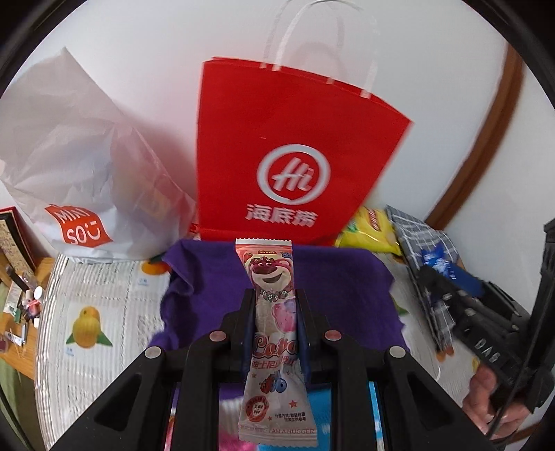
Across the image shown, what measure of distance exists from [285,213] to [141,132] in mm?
260

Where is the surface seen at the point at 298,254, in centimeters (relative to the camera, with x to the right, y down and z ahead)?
(4.0, 2.1, 33.3)

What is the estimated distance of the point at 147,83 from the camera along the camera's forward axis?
0.199 metres

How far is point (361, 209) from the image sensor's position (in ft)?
1.343

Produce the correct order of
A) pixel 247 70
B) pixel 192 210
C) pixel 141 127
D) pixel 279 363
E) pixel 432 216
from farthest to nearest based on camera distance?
pixel 432 216, pixel 192 210, pixel 141 127, pixel 247 70, pixel 279 363

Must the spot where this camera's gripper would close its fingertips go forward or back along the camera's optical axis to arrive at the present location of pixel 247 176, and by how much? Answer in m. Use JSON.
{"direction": "forward", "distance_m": 0.102}

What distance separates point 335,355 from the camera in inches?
2.72

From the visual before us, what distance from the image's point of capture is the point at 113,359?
18.3 centimetres

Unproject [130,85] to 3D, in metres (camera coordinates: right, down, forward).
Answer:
(-0.205, -0.224, 0.191)

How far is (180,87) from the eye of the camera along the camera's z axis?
221 millimetres

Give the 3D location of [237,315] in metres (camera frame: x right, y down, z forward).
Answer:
(-0.017, 0.035, 0.095)

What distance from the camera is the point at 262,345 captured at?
9.4cm

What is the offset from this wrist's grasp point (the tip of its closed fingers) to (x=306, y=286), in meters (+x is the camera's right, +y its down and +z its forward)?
(0.051, 0.036, 0.192)

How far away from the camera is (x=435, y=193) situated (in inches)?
19.50

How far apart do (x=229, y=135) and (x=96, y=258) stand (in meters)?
0.275

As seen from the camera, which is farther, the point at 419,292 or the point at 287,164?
the point at 419,292

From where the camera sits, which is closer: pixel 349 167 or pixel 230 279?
pixel 349 167

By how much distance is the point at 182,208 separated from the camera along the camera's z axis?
0.299 m

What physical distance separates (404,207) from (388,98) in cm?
32.9

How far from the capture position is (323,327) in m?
0.085

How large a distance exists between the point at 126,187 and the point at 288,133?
18.0 centimetres

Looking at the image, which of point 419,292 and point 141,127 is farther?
point 419,292

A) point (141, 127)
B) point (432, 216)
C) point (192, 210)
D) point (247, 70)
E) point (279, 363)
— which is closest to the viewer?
point (279, 363)

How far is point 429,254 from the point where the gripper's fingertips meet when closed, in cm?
13.6

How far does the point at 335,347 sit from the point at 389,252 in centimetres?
40.8

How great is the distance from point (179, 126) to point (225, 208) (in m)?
0.155

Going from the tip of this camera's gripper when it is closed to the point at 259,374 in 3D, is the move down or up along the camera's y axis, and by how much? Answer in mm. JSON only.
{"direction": "down", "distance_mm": 28}
